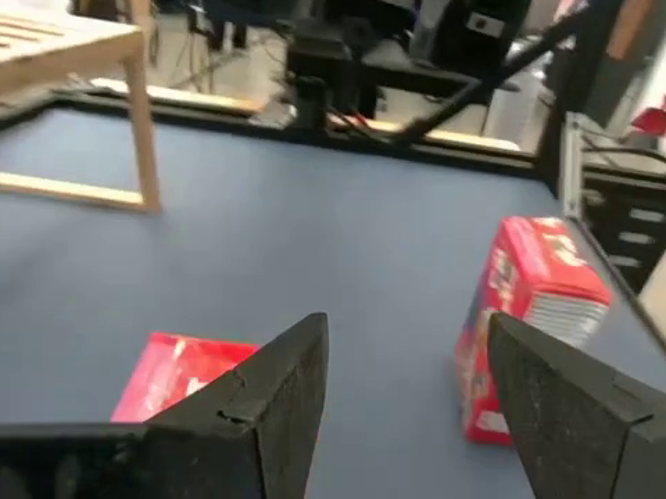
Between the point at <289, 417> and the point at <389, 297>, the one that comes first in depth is the point at <289, 417>.
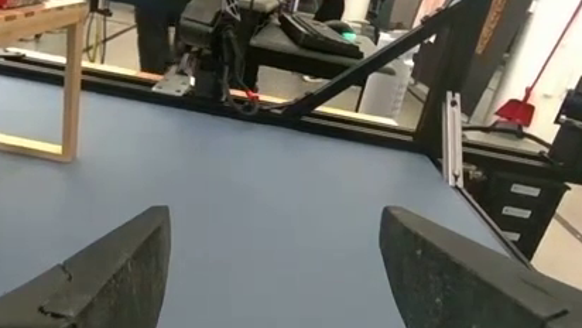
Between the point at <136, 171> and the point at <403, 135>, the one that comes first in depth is the point at <136, 171>.
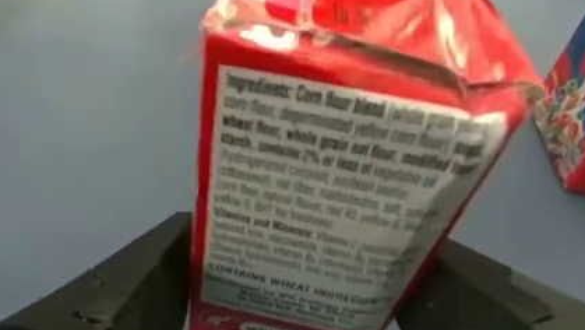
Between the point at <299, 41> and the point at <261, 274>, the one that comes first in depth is the point at <299, 41>.
